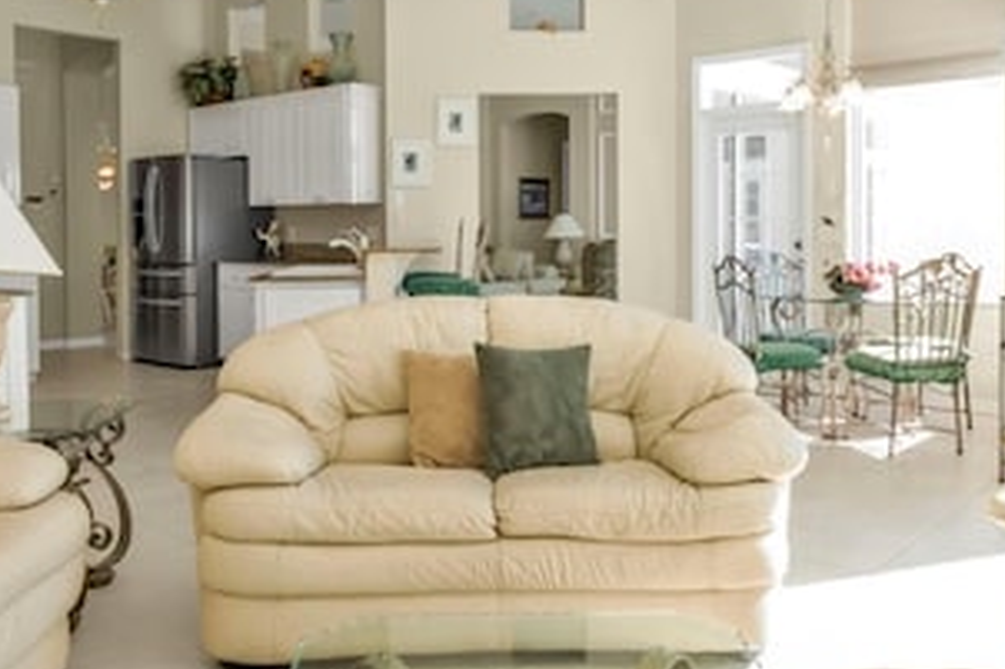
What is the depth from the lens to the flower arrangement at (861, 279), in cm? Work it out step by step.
Opposite edges: (825, 279), (887, 279)
Actual span across the line of sight ≈ 35.5 cm
Apparent span = 887 - 825 = 62 px
Focal length ≈ 950 px
Distance from the camera = focal length · actual span / apparent span = 950 · 35.5 / 62 = 544.0 cm
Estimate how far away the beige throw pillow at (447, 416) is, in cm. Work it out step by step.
Opposite edges: (440, 353), (445, 468)
Actual span across the line of sight ≈ 36.5 cm
Apparent span = √((445 - 440)² + (468 - 353)²) = 115 px
Distance from the camera = focal length · actual span / apparent span = 950 · 36.5 / 115 = 301.5 cm
